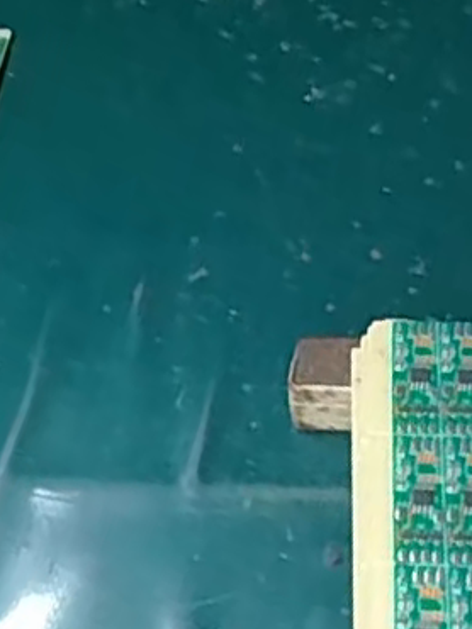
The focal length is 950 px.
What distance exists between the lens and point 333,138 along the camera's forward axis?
0.357m

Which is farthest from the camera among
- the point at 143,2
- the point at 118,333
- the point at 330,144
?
the point at 143,2

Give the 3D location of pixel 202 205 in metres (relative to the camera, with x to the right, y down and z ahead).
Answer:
(-0.012, -0.040, 0.345)

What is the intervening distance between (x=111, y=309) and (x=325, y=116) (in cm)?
11.6

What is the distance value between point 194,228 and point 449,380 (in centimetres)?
12.8

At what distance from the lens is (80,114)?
1.240ft

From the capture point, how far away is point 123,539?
273 millimetres

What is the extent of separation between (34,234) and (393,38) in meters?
0.166

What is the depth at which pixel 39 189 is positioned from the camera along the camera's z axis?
0.356m

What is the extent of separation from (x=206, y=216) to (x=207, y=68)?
78mm

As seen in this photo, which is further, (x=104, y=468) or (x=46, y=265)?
(x=46, y=265)

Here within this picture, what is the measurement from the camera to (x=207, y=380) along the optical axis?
0.990 ft

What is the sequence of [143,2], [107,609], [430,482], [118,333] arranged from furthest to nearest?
[143,2] > [118,333] > [107,609] > [430,482]

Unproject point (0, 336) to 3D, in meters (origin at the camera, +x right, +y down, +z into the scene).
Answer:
(-0.078, 0.007, 0.318)

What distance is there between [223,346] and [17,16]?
192 millimetres

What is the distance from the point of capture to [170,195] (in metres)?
0.351

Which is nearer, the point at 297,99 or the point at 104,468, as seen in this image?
the point at 104,468

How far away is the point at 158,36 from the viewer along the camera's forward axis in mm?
393

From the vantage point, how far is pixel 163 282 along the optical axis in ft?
1.068

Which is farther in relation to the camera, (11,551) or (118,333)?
(118,333)

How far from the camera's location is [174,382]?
302 mm

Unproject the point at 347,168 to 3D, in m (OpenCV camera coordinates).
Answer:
(0.041, -0.054, 0.348)

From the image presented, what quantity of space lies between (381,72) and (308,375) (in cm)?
16.0
